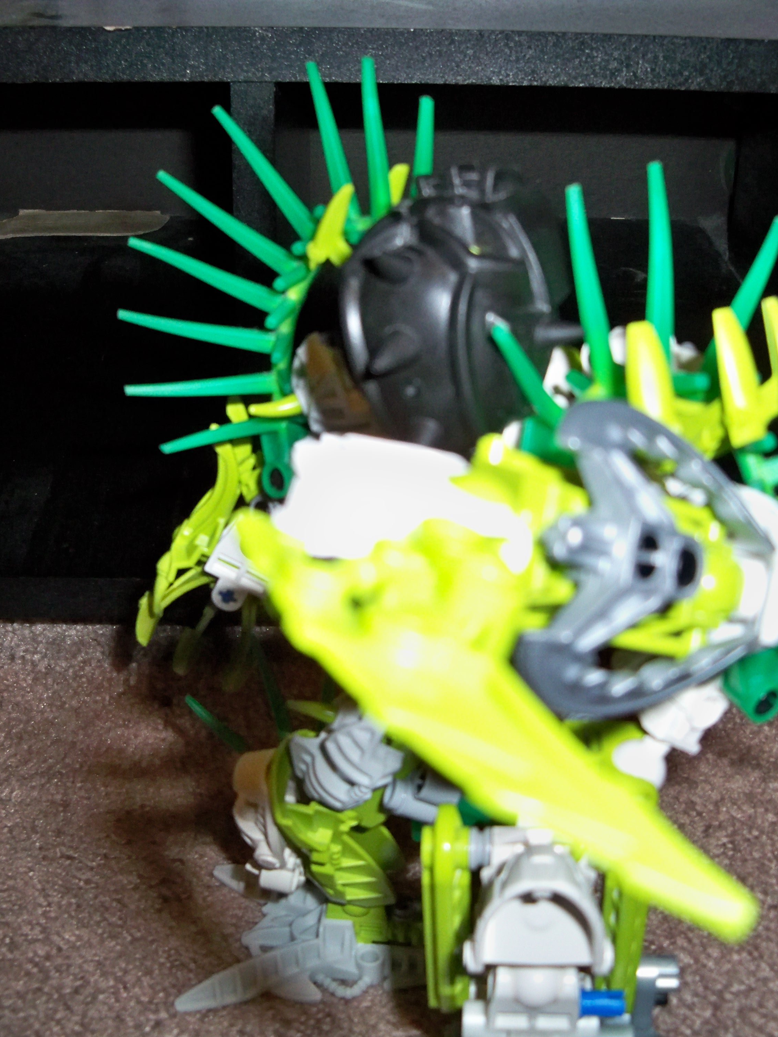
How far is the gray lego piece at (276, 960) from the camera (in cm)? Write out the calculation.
Endpoints: (174, 1002), (356, 965)
Real span ≈ 4.5 cm
Apparent span = sqrt((356 - 174)^2 + (1002 - 965)^2) = 186 px
Focal length ≈ 1400 px
Depth = focal length * real span / apparent span = 1400 * 4.5 / 186 = 33.9 cm
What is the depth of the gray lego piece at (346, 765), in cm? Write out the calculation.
Endpoints: (302, 787), (382, 733)
Real span ≈ 2.2 cm
Apparent span = sqrt((382 - 302)^2 + (787 - 733)^2) = 97 px
Depth = focal length * real span / apparent span = 1400 * 2.2 / 97 = 31.8 cm
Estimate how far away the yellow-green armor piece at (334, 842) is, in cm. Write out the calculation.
Endpoints: (282, 744), (417, 941)
Real span ≈ 6.3 cm
Apparent span = sqrt((417 - 282)^2 + (941 - 744)^2) = 239 px
Depth = focal length * real span / apparent span = 1400 * 6.3 / 239 = 36.9 cm
